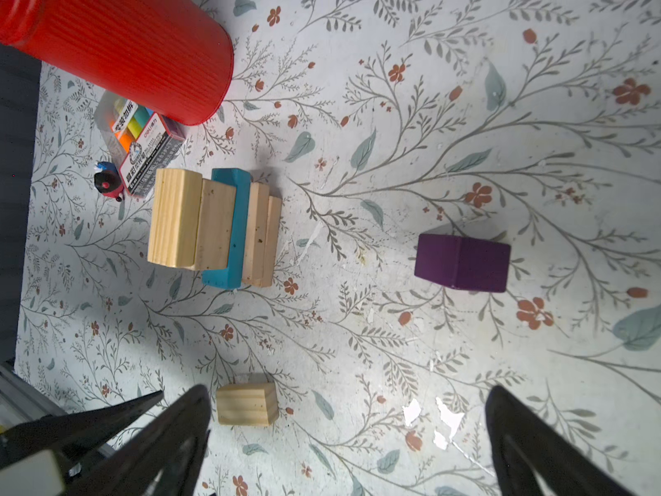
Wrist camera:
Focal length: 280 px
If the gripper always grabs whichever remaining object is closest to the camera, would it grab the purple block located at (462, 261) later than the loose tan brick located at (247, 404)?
No

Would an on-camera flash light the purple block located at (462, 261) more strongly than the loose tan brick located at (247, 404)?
Yes

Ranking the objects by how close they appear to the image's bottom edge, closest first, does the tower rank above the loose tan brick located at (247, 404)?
No

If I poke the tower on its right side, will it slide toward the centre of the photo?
No

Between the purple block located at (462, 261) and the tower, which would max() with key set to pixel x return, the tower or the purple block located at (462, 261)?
The purple block

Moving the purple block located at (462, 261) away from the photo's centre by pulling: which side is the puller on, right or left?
Right

